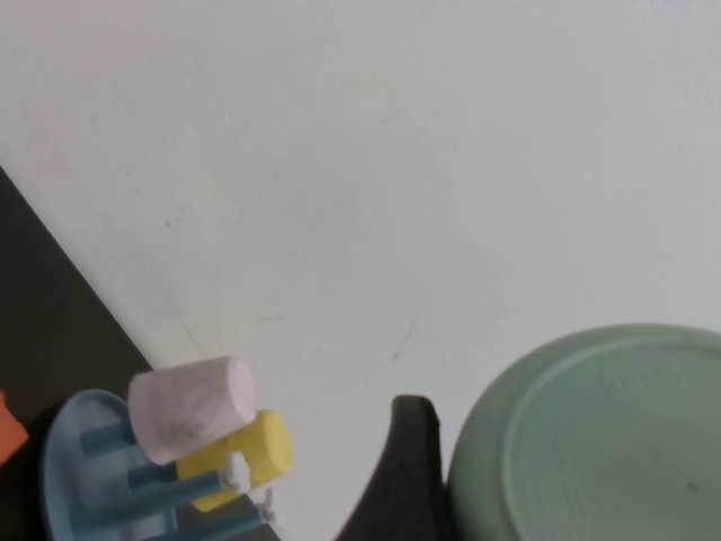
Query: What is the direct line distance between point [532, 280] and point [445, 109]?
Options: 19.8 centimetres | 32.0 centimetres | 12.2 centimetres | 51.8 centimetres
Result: 19.8 centimetres
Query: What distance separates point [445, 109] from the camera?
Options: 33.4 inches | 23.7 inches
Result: 23.7 inches
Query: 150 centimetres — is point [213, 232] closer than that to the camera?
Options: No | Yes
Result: Yes
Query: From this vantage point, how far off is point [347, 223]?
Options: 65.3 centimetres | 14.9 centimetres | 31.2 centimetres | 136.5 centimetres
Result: 65.3 centimetres
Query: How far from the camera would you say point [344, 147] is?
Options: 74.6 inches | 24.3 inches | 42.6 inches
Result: 24.3 inches
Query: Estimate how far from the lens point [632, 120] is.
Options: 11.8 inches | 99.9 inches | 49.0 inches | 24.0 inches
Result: 24.0 inches
